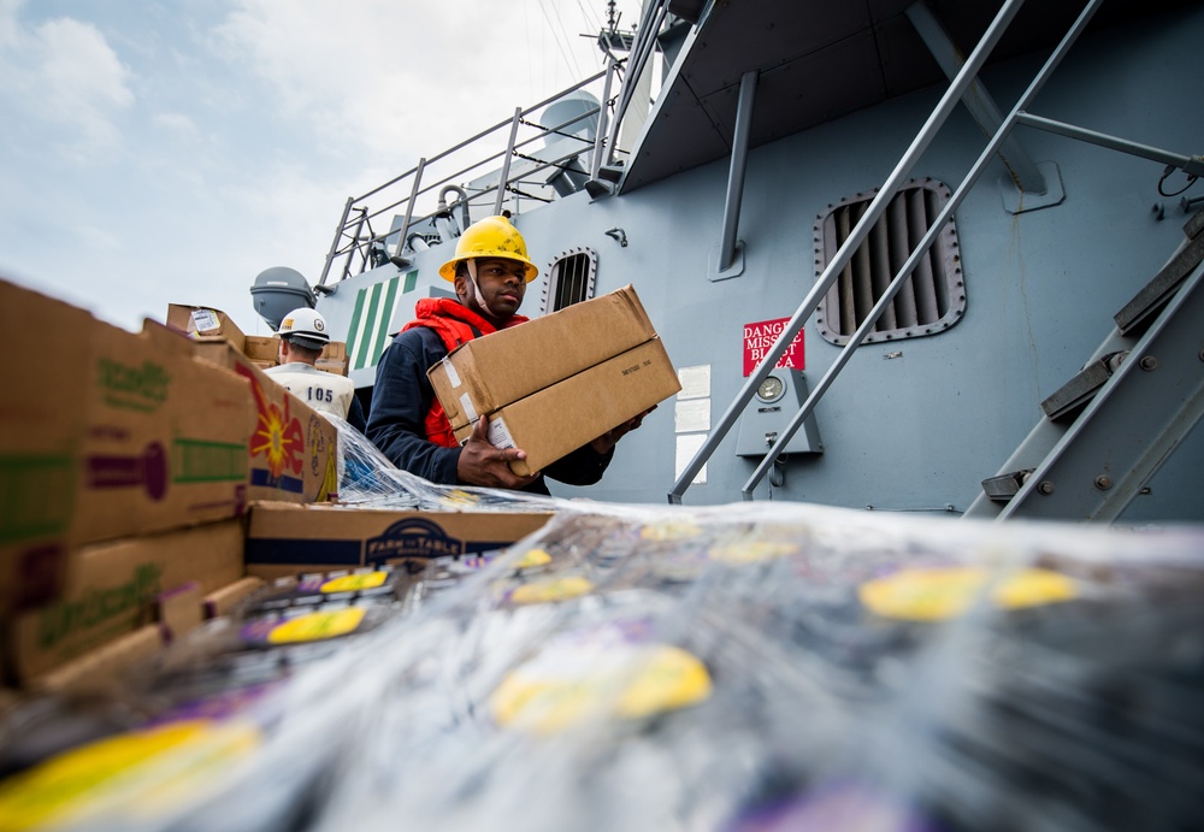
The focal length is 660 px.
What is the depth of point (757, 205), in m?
2.993
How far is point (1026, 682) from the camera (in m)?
0.572
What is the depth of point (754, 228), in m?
2.985
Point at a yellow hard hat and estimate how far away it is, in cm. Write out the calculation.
Location: (490, 246)
Opposite edges: (440, 266), (525, 243)
Size in the image = sqrt((525 - 440)**2 + (266 - 243)**2) = 88 px
Actual size ~ 27.4 cm
Distance = focal length * actual size / size in the image = 660 * 27.4 / 88 = 205.5 cm
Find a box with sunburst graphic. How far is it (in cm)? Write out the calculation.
Location: (281, 435)
Opposite edges: (222, 341), (323, 501)
Size in the image = sqrt((323 - 222)**2 + (501 - 341)**2) = 189 px
Actual size ~ 32.5 cm
Distance = focal length * actual size / size in the image = 660 * 32.5 / 189 = 113.5 cm
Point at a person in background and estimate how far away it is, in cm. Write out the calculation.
Location: (438, 335)
Opposite edges: (465, 229), (470, 484)
Size in the image = sqrt((470 - 465)**2 + (484 - 229)**2) = 255 px
Actual size ~ 72.8 cm
Distance = focal length * actual size / size in the image = 660 * 72.8 / 255 = 188.4 cm
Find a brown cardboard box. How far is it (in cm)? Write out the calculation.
Location: (371, 536)
Opposite edges: (248, 543), (542, 526)
Size in the image = sqrt((542 - 248)**2 + (543 - 526)**2) = 294 px
Actual size ~ 46.6 cm
Distance = focal length * actual size / size in the image = 660 * 46.6 / 294 = 104.6 cm
